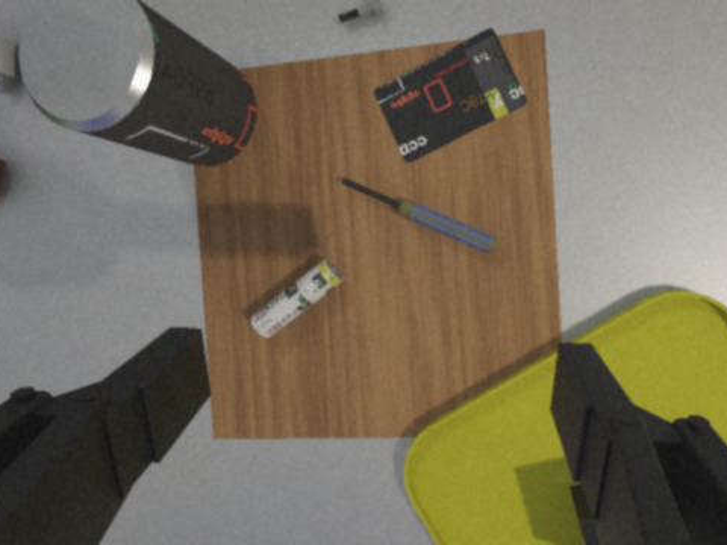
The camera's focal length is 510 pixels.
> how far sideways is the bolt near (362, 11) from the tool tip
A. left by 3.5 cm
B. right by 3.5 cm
A. left by 3.5 cm
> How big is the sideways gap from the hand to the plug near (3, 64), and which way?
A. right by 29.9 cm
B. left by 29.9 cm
B. left by 29.9 cm
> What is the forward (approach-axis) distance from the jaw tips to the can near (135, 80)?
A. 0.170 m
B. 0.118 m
B. 0.118 m
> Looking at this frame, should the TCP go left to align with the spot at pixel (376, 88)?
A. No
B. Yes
B. Yes
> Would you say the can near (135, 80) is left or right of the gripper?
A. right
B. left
B. left
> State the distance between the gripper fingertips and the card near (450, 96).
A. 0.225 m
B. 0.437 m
A. 0.225 m
